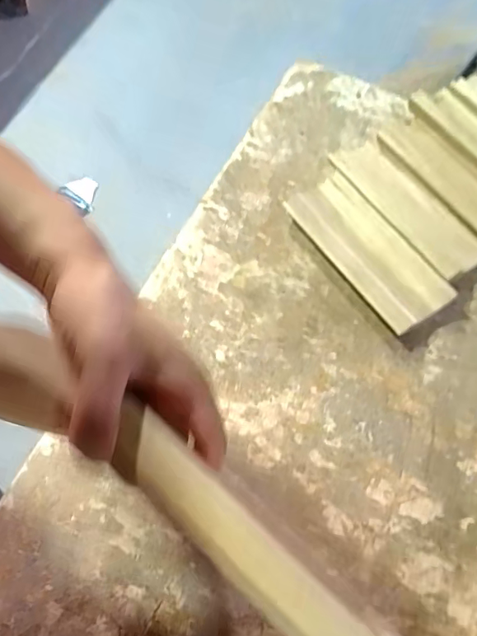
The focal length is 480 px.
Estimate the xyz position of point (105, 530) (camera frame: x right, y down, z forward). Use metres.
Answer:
(-0.169, 0.274, 0.548)

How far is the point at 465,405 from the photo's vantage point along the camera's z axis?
71.6cm

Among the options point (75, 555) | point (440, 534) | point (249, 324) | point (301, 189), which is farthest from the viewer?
point (301, 189)

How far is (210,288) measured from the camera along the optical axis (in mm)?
757

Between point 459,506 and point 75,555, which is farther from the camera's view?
point 459,506

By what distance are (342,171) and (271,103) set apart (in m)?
0.20

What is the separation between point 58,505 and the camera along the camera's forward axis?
55.3 centimetres

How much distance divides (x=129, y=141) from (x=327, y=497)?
184.4 centimetres

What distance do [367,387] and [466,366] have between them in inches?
5.83

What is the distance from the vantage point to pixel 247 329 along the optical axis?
29.03 inches

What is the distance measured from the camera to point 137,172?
208.9 centimetres

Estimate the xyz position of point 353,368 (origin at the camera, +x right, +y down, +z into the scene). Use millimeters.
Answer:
(157, 87, 725)

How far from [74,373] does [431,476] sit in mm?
558

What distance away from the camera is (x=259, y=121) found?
0.94 meters

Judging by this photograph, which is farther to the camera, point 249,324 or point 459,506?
point 249,324

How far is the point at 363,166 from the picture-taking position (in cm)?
88.7

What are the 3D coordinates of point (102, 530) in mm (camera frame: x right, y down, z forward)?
(-174, 274, 547)

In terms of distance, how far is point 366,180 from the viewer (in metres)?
0.86

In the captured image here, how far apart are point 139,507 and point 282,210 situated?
0.51 metres

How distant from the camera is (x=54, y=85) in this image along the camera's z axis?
6.668 feet

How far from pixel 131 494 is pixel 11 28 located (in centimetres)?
210.0

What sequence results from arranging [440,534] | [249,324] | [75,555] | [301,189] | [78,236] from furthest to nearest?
[301,189] → [249,324] → [440,534] → [75,555] → [78,236]
